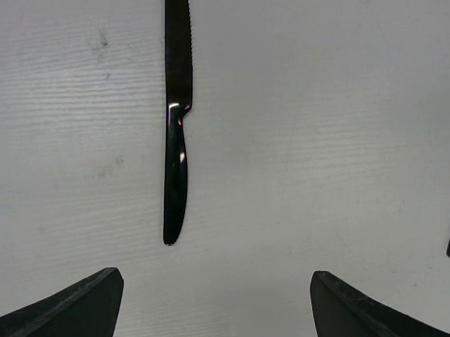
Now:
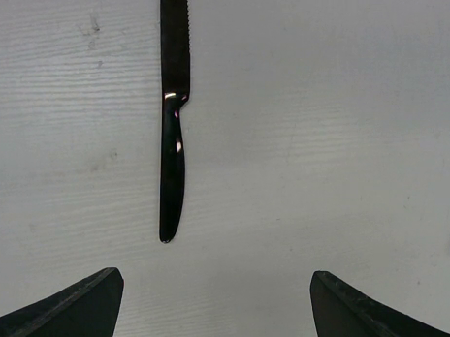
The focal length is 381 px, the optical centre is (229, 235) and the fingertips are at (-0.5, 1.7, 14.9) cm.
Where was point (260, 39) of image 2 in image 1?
[259, 52]
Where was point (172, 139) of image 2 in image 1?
[175, 146]
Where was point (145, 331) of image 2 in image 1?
[149, 332]
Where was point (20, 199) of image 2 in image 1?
[31, 204]
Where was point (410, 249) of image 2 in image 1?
[406, 252]
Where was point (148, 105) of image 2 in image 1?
[153, 114]
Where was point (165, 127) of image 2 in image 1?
[169, 135]
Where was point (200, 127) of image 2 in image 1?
[202, 134]
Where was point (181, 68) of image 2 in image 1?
[184, 78]
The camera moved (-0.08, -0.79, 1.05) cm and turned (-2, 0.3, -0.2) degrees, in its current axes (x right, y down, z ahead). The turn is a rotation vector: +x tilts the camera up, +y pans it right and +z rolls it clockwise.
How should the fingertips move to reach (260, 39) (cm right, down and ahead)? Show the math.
Match in image 1: (259, 52)
Lens distortion: small
With the camera's turn undone = (259, 52) rotated by (2, -0.3, 0.2) degrees = (258, 36)
Parallax in y = 36 - 39 = -3 px, too small to triangulate
Depth ≈ 26.4 cm
Right of the camera ≈ 2.1 cm
Down from the camera ≈ -13.8 cm
Offset = (right, down, depth) - fingertips = (2.1, -13.8, 26.4) - (-0.5, 1.7, 14.9) = (2.6, -15.5, 11.5) cm
Would the fingertips close on that exact spot? no
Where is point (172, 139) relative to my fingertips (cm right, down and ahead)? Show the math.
Match in image 1: (175, 146)
Lens distortion: small
With the camera's turn undone = (175, 146) rotated by (2, -0.3, 0.2) degrees = (173, 132)
Parallax in y = 132 - 139 = -7 px, too small to triangulate
Depth ≈ 26.4 cm
Right of the camera = (x - centre x) · depth / focal length = (172 - 229) · 26.4 / 381 = -3.9 cm
Down from the camera = (y - centre y) · depth / focal length = (139 - 235) · 26.4 / 381 = -6.7 cm
Offset = (right, down, depth) - fingertips = (-3.9, -6.7, 26.4) - (-0.5, 1.7, 14.9) = (-3.4, -8.4, 11.5) cm
Would the fingertips close on that exact spot? no
